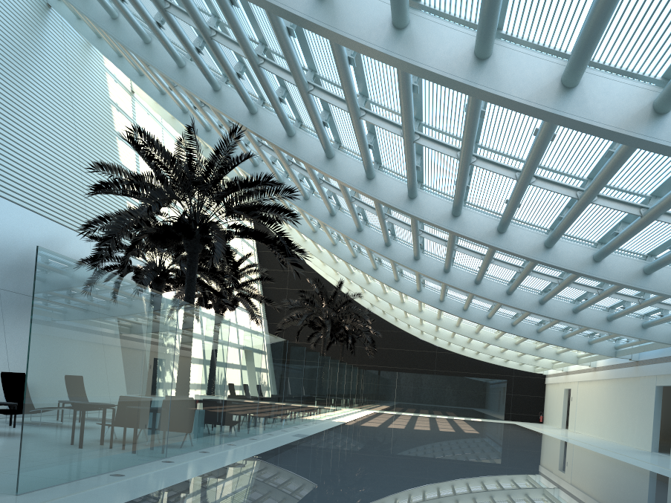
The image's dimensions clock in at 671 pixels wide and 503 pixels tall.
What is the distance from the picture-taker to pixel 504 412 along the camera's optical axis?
40.3 m

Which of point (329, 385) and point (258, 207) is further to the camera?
point (329, 385)

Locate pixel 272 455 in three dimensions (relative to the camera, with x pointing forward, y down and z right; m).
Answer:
(12.14, 3.94, -1.24)

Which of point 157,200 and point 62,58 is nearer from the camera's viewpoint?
point 157,200

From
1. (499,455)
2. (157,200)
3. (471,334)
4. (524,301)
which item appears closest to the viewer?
(157,200)

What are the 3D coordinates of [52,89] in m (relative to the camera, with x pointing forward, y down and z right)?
(21.83, -4.99, -8.93)

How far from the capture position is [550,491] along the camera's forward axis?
1007cm

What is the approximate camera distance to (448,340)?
1442 inches

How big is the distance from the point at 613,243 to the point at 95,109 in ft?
64.0

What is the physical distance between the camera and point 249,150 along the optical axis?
19.7m

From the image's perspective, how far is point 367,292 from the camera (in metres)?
37.9

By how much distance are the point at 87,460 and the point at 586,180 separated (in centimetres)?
819

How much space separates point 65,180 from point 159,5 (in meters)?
11.2

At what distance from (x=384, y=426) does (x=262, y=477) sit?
54.7 ft

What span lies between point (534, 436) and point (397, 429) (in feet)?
21.7

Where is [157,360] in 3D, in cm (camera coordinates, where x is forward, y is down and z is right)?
(994, 168, -277)

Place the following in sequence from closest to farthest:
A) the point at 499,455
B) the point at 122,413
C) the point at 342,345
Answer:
the point at 122,413 < the point at 499,455 < the point at 342,345

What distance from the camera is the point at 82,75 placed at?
24263 millimetres

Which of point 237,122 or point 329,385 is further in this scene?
point 329,385

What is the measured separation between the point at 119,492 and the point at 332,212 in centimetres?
1328

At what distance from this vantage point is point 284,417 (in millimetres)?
18997

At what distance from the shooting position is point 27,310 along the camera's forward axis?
17.5 m

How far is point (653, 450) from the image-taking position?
2107 centimetres
